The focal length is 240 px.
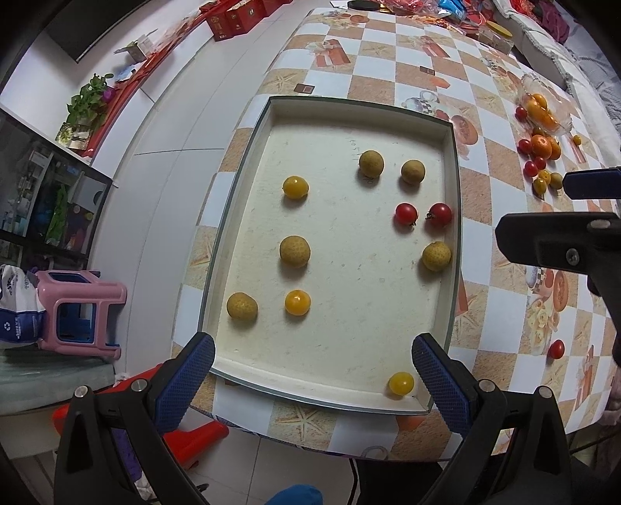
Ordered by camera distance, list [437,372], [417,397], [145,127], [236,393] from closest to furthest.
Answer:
1. [437,372]
2. [417,397]
3. [236,393]
4. [145,127]

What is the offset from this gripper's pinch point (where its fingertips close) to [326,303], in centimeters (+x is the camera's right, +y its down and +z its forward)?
(1.2, 0.0, 7.9)

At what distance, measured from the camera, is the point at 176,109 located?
1.04 m

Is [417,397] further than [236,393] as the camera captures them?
No

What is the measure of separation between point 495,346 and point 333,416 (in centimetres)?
18.1

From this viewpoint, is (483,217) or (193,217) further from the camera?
(193,217)

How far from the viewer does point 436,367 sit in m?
0.08

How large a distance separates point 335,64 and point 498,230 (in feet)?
1.15

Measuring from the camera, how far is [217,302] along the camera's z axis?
0.21 metres

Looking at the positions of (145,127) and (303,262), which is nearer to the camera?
(303,262)

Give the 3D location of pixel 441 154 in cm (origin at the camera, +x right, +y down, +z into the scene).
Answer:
(14.7, -12.6, 22.4)

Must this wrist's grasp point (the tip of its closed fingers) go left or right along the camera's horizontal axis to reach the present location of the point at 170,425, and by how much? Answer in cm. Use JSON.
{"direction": "left", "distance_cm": 5.1}

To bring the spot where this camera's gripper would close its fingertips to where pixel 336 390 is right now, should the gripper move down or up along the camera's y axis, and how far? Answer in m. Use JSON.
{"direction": "down", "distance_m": 0.079}

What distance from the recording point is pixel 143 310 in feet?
2.81

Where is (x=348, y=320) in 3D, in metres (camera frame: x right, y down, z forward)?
(0.031, 0.049, 0.206)

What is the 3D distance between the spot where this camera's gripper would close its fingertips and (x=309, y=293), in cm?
8.3

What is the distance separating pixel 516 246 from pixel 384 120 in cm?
22.3

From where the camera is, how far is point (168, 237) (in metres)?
0.89

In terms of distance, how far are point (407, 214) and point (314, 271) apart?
9.9 centimetres

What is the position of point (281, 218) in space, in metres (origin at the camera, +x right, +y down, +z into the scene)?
(-0.031, -0.045, 0.227)

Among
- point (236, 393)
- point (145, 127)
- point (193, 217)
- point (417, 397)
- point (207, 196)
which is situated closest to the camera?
point (417, 397)

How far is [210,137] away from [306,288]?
1082 mm

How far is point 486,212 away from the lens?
210mm

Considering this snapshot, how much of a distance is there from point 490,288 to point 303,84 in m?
0.34

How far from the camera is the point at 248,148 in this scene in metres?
0.21

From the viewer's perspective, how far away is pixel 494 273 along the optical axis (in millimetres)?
199

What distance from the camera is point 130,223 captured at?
0.94 meters
